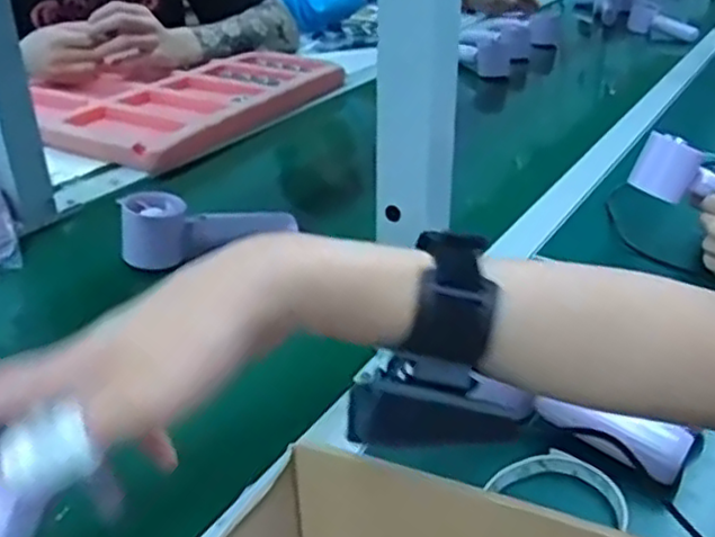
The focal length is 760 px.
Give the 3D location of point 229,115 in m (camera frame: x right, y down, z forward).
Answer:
(-0.157, -0.193, 0.971)

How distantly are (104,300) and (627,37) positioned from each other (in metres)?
1.259

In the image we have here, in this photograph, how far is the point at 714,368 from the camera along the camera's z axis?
32.1 cm

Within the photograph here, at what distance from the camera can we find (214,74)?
1.175 meters

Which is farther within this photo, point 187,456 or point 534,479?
point 534,479

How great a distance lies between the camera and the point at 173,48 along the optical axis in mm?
1171

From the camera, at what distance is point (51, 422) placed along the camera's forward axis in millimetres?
279

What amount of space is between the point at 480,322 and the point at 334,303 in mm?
63

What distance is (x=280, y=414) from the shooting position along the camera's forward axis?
16.28 inches

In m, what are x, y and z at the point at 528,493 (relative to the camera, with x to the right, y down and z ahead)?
(0.109, 0.141, 0.467)

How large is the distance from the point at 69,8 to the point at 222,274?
3.733 feet

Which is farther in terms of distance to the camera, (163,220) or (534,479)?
(163,220)

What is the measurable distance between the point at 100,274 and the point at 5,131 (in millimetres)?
171

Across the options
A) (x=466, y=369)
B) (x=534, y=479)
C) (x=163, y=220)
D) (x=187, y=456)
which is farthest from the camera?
(x=163, y=220)

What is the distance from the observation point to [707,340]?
12.53 inches

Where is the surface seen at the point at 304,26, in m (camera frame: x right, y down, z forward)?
(-0.092, -0.447, 1.408)

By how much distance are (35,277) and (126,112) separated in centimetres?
30.6

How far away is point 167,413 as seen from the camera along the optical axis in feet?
0.968

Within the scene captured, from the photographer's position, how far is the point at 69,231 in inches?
32.03

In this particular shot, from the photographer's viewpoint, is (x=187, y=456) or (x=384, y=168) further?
(x=384, y=168)

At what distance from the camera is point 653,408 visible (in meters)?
0.336

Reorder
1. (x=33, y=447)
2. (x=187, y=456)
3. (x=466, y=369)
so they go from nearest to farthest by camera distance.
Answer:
(x=33, y=447)
(x=466, y=369)
(x=187, y=456)

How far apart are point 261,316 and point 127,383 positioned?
54mm
